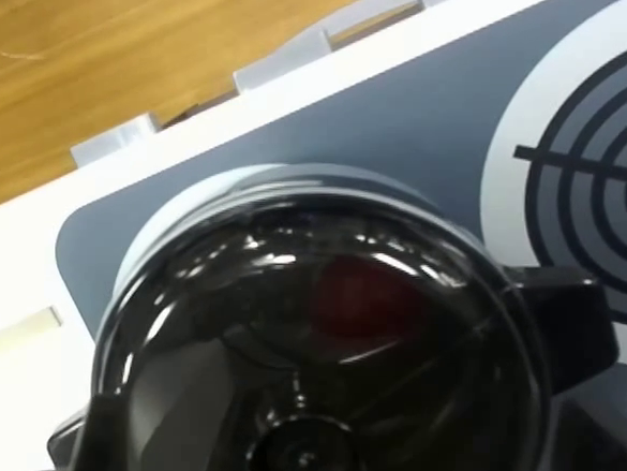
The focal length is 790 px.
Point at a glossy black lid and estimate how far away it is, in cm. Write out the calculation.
Pixel: (319, 363)
Opposite edges: (118, 296), (533, 469)
Size in pixels = sqrt((533 - 118)^2 + (469 - 296)^2) = 450 px
Real size: about 12.1 cm
Depth = focal length * real size / size in pixels = 790 * 12.1 / 450 = 21.2 cm
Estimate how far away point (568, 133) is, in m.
0.239
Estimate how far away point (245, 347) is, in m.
0.202
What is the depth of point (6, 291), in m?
0.285
